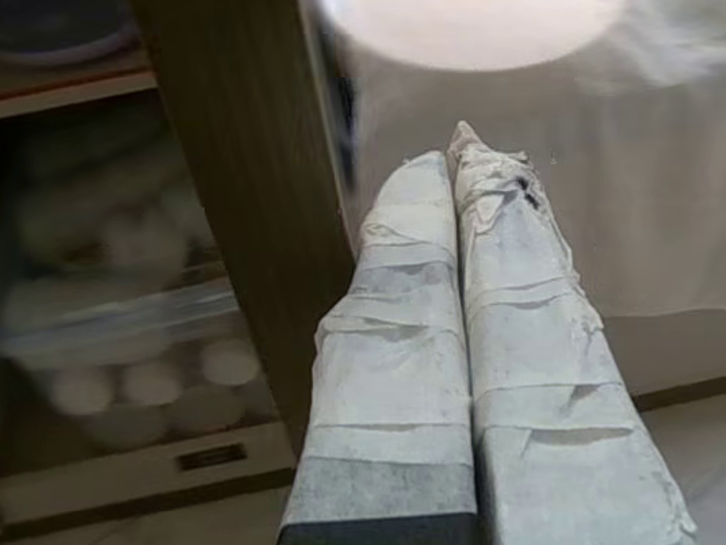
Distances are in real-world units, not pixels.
Query: Can you estimate how far the spot at pixel (155, 229) is from the spot at pixel (19, 340)? No need to be exact.
Result: approx 0.17 metres
Query: Let me check the distance from the spot at pixel (710, 361) to the spot at pixel (233, 361). No need to be exact.
Result: Best guess: 0.50 metres.
Query: Which sits in front relative to the camera, the spot at pixel (19, 340) or the spot at pixel (710, 361)?
Result: The spot at pixel (19, 340), by the look of it.
Query: Can you estimate how far the spot at pixel (201, 339) is from the spot at pixel (77, 464)? No need to be exact.
Result: Close to 0.20 metres.
Query: What's the z-distance of the spot at pixel (233, 361) from the camera? No need to be exact.
Result: Somewhere near 0.88 metres.
Query: depth of the spot at pixel (155, 229)
No need to be exact.
Result: 0.88 metres or so.
